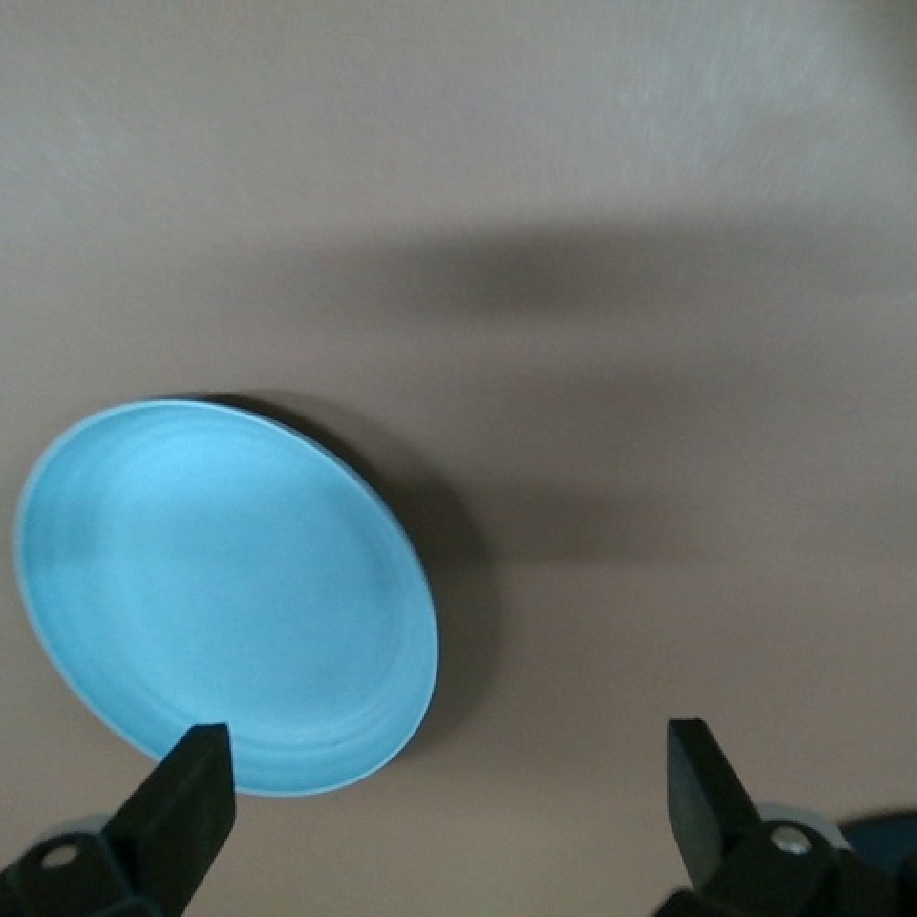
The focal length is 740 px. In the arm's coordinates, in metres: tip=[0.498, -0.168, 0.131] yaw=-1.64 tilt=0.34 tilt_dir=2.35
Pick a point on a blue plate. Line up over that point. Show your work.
Blue plate: pixel (226, 593)
Spot straight below the gripper: (552, 483)
Error right in the image: about -0.153 m
Error up in the image: about -0.067 m
Image right, in the arm's axes = (cos(yaw), sin(yaw)) = (cos(-1.64), sin(-1.64)) = (-0.069, -0.998)
Image up, in the arm's axes = (-sin(yaw), cos(yaw)) = (0.998, -0.069)
Move = error right * image right + error up * image up = -0.153 * (-0.069, -0.998) + (-0.067) * (0.998, -0.069) = (-0.056, 0.157) m
New position = tip + move = (0.498, -0.168) + (-0.056, 0.157) = (0.442, -0.011) m
Length of the move = sqrt((-0.056)^2 + 0.157^2) = 0.167 m
Already lined up (within 0.02 m)? 0.167 >= 0.02, so no
